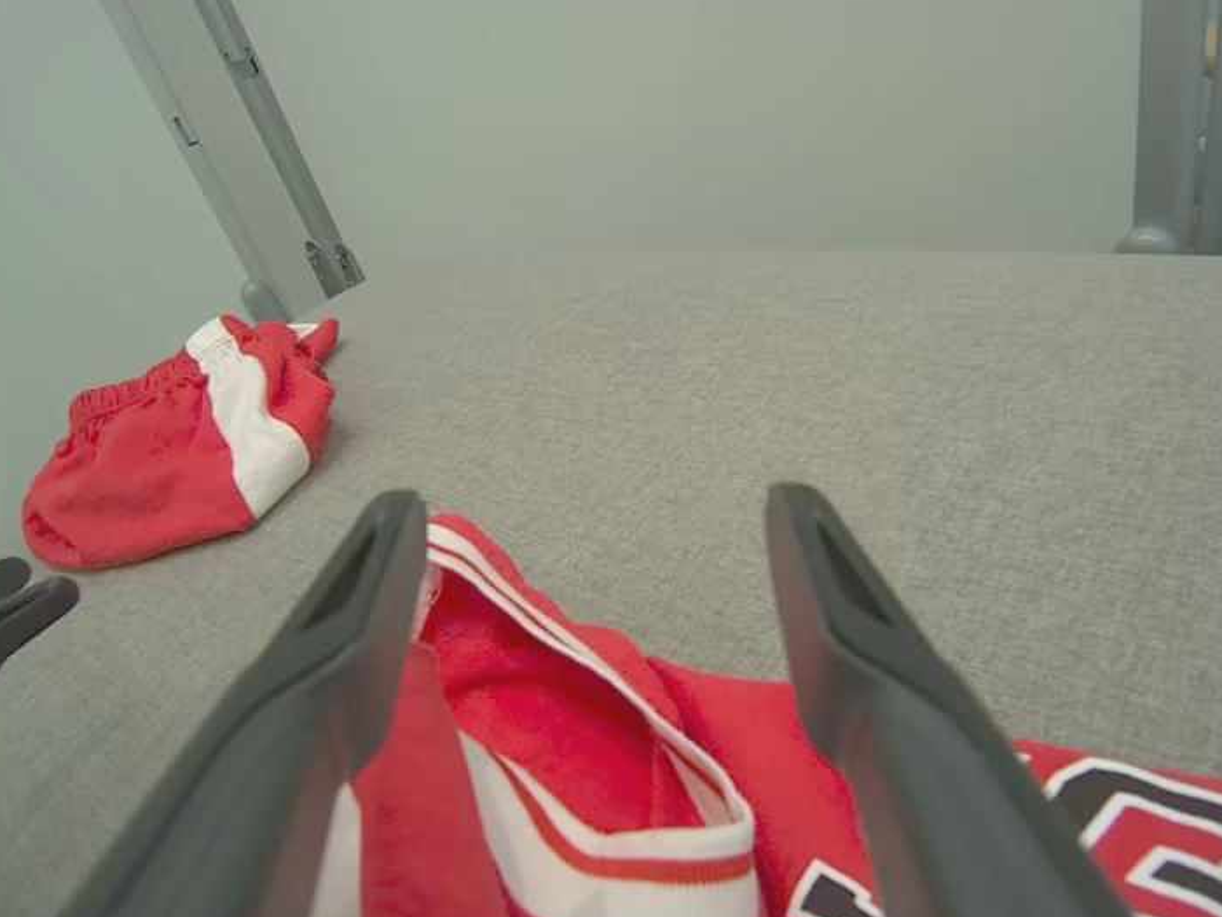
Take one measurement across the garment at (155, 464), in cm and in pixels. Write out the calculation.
Physical size ≈ 17.4 cm
Edges: (26, 537), (323, 371)
Size in pixels = √((323 − 26)² + (537 − 371)²) = 340 px
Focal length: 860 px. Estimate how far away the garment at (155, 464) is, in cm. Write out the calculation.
Distance from the camera = focal length × physical size / size in pixels = 860 × 17.4 / 340 = 44.0 cm
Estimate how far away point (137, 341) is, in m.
1.02
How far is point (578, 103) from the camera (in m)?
0.84
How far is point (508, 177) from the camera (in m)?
0.96
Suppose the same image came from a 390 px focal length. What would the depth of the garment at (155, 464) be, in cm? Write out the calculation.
Distance from the camera = focal length × physical size / size in pixels = 390 × 17.4 / 340 = 20.0 cm
